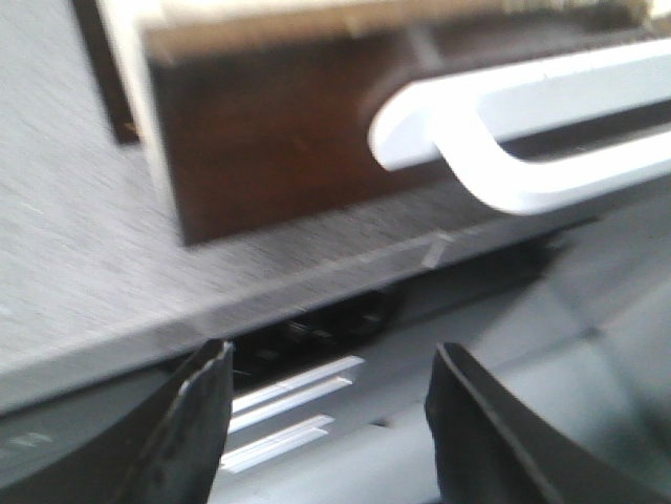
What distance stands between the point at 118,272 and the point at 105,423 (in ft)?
0.29

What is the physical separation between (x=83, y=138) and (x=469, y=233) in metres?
0.24

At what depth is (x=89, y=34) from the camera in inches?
9.67

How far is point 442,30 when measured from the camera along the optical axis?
121mm

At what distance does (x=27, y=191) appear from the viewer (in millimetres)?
285

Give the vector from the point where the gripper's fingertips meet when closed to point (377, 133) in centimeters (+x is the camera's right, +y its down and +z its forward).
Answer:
(1.2, -5.9, 2.4)

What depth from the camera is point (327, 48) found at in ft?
0.36

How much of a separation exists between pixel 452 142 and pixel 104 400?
0.24m

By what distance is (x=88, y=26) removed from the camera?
0.24 m

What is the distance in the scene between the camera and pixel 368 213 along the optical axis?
12.28 inches

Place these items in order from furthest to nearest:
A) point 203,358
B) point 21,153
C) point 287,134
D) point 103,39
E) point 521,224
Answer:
point 521,224
point 21,153
point 103,39
point 287,134
point 203,358

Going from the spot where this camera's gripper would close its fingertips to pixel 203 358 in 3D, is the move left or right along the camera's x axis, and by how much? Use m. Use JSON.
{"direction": "left", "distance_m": 0.024}

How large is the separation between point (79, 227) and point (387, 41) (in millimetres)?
225

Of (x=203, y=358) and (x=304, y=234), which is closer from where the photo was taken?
(x=203, y=358)

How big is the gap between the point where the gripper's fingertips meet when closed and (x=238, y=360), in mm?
198

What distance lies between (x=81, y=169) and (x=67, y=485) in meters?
0.27

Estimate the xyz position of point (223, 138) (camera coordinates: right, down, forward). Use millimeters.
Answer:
(-26, -22, 122)

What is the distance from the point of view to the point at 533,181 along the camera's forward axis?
13.4 centimetres

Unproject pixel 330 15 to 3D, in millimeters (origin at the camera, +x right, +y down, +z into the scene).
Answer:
(-1, -46, 110)

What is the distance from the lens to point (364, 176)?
0.531 feet

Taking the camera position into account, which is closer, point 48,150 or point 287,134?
point 287,134

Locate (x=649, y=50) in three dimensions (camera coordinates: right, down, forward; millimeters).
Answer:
(97, -56, 161)

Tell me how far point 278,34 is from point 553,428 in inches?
3.44

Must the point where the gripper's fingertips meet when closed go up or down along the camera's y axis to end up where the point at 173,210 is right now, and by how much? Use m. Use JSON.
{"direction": "up", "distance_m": 0.039}

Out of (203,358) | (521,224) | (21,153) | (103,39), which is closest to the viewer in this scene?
(203,358)

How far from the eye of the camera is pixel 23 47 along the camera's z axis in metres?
0.34

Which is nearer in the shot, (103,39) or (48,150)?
(103,39)
